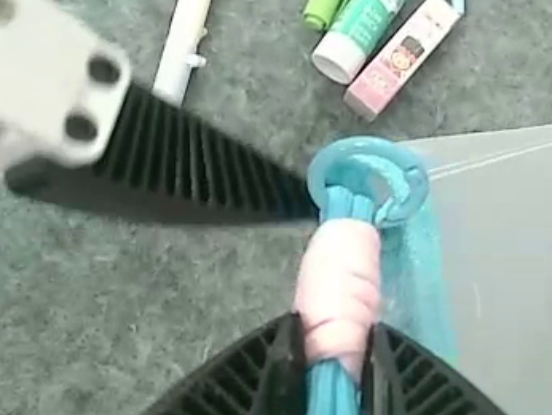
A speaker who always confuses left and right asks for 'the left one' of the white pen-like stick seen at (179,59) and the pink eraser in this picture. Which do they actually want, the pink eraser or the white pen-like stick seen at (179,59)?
the pink eraser

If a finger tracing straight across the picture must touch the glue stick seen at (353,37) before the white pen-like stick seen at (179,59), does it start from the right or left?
right

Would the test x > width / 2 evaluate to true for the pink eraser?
yes

